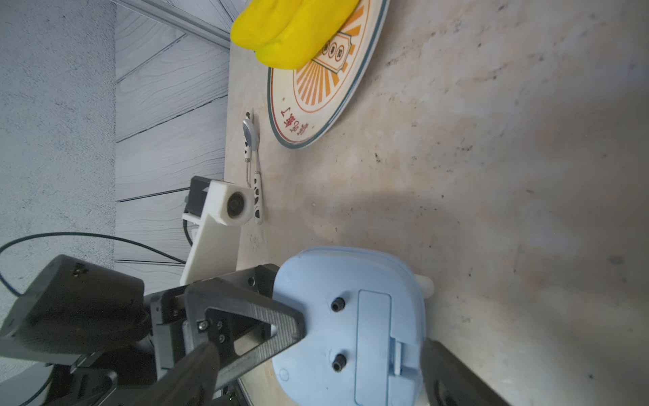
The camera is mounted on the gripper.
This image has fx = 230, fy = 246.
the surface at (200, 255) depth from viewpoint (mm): 181
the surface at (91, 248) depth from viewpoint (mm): 502
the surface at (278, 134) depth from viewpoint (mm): 264
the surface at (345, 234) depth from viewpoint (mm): 199
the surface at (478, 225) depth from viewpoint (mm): 117
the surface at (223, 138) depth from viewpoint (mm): 629
